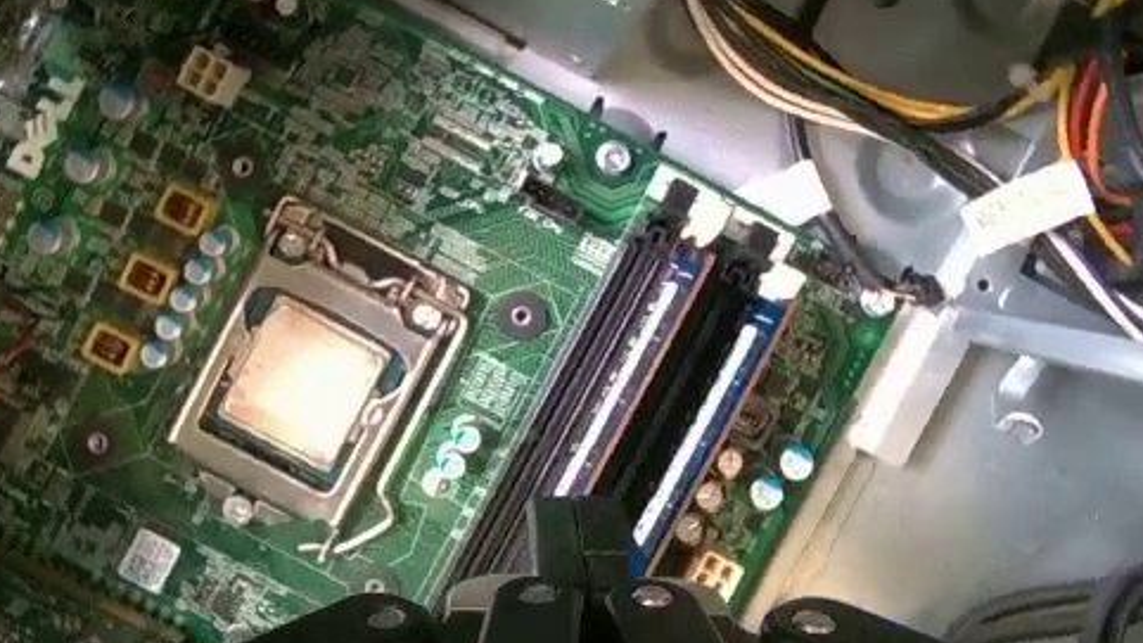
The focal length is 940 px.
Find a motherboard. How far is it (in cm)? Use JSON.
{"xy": [252, 293], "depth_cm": 21.9}
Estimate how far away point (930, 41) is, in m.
0.234
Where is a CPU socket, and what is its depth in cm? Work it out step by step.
Position in the image: (333, 359)
Opposite edges: (264, 500), (382, 246)
Span in the image = sqrt((382 - 264)**2 + (500 - 246)**2) = 280 px
True span ~ 6.6 cm
Depth = focal length * true span / span in the image = 940 * 6.6 / 280 = 22.2 cm
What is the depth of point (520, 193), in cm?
21.7
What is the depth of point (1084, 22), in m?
0.197
